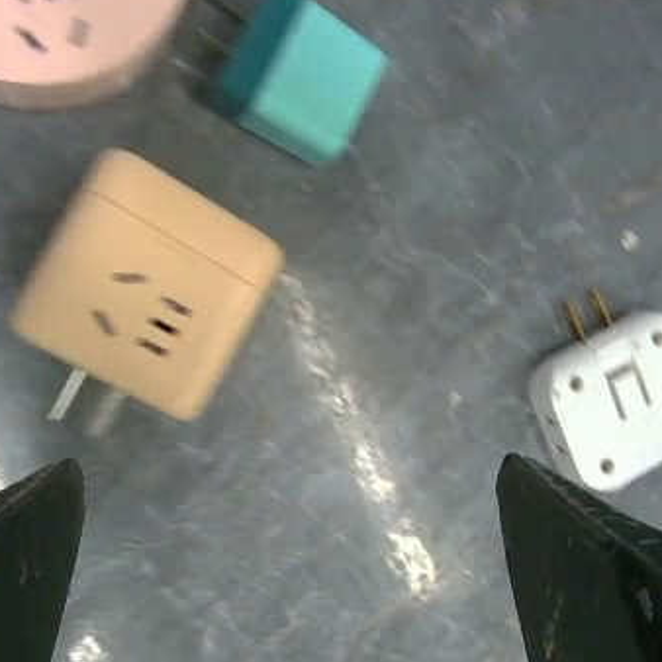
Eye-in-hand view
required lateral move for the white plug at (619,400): right
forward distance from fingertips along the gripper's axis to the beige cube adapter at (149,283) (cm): 7
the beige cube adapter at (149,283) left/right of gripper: left
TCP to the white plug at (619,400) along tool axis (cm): 10
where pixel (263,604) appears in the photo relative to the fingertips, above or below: below
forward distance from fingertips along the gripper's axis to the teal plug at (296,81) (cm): 15
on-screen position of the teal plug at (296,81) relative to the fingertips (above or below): above
